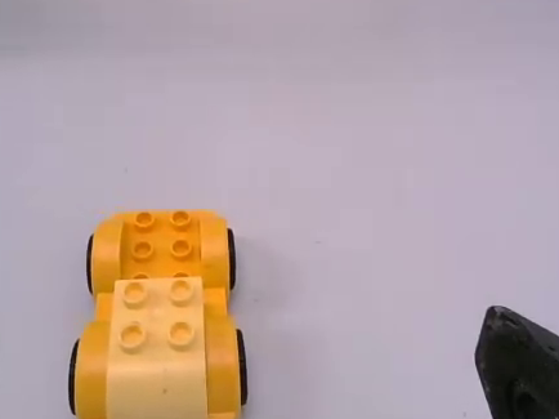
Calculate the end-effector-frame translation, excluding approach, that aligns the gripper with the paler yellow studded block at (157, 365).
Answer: 2.4 centimeters left, 6.1 centimeters down.
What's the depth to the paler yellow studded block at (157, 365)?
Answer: 16.3 centimeters.
